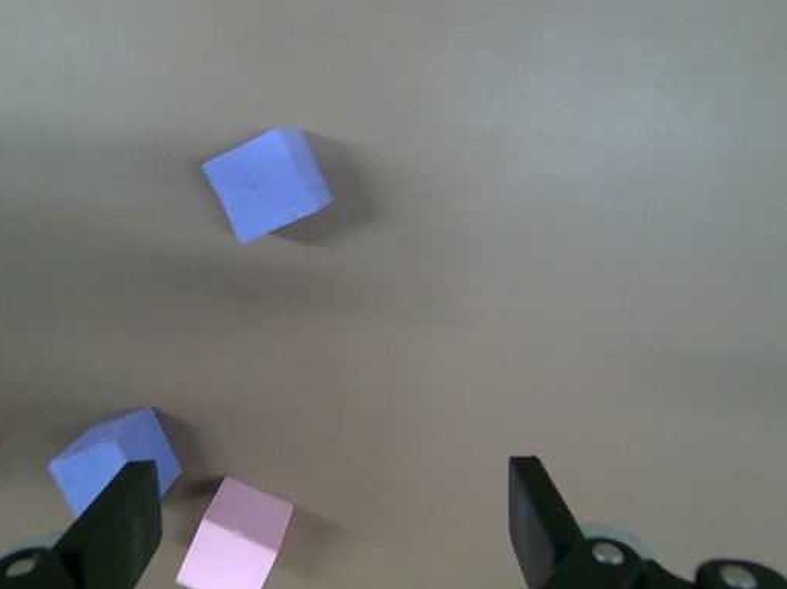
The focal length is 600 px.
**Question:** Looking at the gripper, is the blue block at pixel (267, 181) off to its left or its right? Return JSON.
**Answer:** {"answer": "left"}

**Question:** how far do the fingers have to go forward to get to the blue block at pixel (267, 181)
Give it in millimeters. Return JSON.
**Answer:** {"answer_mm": 221}

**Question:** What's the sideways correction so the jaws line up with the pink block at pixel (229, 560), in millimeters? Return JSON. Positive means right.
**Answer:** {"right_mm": -94}

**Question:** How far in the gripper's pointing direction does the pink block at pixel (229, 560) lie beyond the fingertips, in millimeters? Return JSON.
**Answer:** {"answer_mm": 248}

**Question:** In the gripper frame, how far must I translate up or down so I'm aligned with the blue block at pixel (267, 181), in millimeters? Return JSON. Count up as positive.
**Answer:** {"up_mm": 77}

